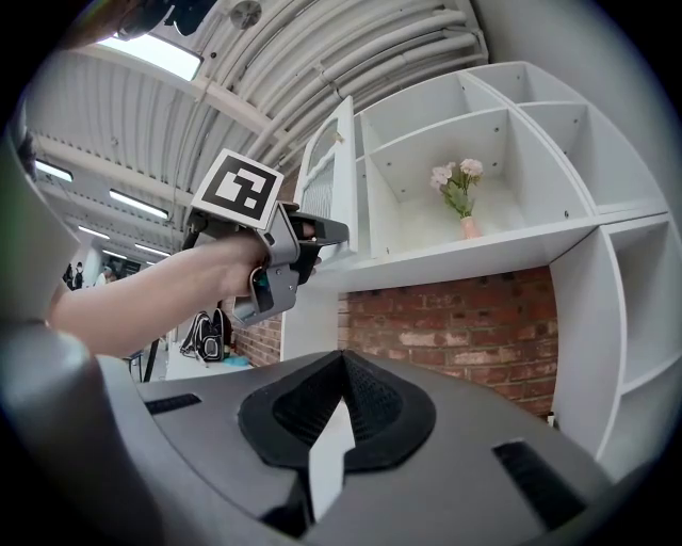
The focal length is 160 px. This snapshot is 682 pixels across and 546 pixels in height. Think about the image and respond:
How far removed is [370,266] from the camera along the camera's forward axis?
305 millimetres

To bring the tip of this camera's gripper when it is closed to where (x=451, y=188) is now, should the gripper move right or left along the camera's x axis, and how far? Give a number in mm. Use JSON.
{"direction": "right", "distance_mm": 278}

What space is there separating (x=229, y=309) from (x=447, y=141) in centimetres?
223.1

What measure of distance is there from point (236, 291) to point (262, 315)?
0.036 m

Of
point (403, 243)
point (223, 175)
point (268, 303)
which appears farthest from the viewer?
point (403, 243)

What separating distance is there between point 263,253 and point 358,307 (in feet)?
1.794

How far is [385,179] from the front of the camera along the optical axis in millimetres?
463

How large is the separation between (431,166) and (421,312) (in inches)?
18.21

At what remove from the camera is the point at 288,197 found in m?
1.349

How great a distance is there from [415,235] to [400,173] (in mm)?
203

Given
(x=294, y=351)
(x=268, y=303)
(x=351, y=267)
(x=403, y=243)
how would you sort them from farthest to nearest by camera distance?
(x=403, y=243) → (x=294, y=351) → (x=351, y=267) → (x=268, y=303)

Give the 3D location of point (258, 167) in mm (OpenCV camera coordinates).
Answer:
(-78, -96, 125)

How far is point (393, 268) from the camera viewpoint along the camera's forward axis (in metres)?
0.317

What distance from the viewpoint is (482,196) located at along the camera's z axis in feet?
1.235

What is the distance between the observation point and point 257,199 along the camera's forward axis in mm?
124

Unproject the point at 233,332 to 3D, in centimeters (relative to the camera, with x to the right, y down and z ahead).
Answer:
(-113.4, 63.7, 144.0)

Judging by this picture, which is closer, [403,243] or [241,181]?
[241,181]

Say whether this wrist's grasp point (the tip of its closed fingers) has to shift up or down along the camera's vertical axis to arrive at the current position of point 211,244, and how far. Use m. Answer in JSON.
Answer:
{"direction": "up", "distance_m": 0.078}

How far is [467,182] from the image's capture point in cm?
32.8

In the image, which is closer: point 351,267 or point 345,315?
point 351,267

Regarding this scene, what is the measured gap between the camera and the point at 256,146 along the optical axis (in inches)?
44.38

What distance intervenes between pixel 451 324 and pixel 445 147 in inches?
20.30

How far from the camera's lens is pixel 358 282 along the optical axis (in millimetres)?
442

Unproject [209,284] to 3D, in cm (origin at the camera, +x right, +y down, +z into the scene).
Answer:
(-12.2, 1.2, 12.3)

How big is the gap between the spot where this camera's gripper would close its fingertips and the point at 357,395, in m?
0.036

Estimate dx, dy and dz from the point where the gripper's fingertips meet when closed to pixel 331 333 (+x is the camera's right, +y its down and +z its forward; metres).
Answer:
(-0.032, 0.180, 0.475)

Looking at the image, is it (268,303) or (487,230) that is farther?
(487,230)
